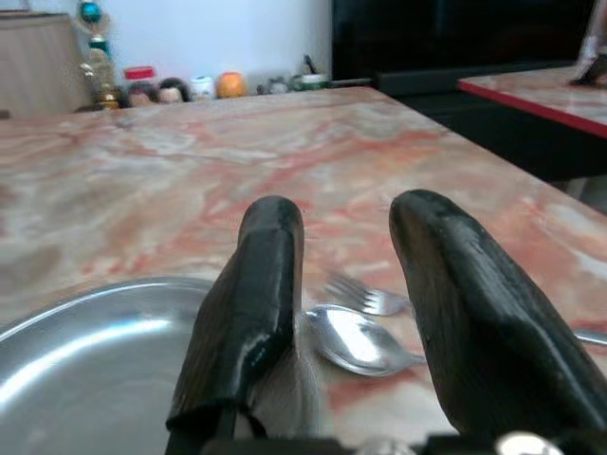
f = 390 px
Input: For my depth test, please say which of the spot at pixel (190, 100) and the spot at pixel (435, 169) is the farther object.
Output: spot at pixel (190, 100)
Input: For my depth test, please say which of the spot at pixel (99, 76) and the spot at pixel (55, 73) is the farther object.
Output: spot at pixel (99, 76)
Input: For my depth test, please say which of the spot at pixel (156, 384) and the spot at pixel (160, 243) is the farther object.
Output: spot at pixel (160, 243)
